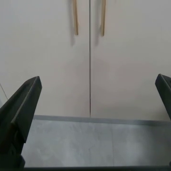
> Estimate the distance between the camera and the cabinet doors located at (136, 61). I need it in centimetres.
As far as I can tell, the cabinet doors located at (136, 61) are 54.2 cm from the camera.
> When you look at this photo, can you tell me which of the two, the spot at (126, 95) or the spot at (158, 8), is positioned farther away from the camera that took it?
Of the spot at (126, 95) and the spot at (158, 8), the more distant from the viewpoint is the spot at (126, 95).
> How far does the camera sit from the spot at (114, 107), in centimetres?
The distance from the camera to the spot at (114, 107) is 70.6 cm.
